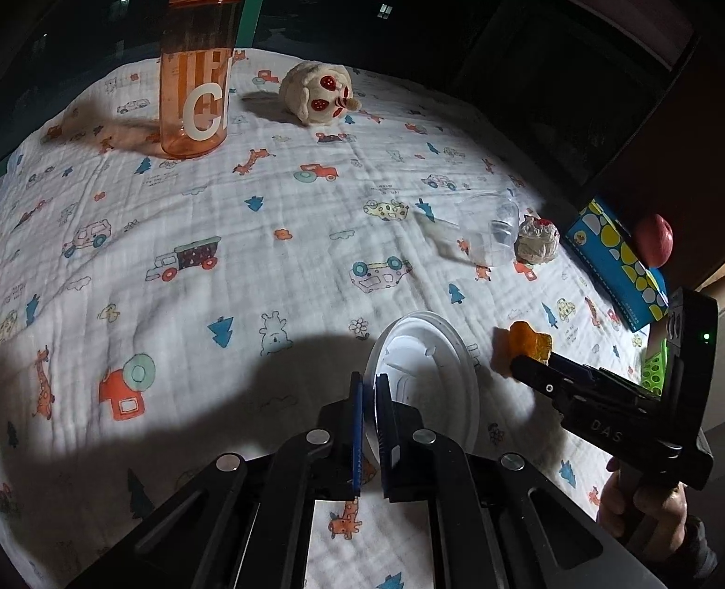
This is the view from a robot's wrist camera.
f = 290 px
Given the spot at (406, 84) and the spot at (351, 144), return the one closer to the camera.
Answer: the spot at (351, 144)
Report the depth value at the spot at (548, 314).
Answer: 261 millimetres
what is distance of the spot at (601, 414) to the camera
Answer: 102 millimetres
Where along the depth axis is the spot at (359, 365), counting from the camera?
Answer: 171 millimetres
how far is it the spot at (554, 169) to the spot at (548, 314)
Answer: 552 millimetres
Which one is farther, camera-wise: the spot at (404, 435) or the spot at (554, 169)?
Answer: the spot at (554, 169)
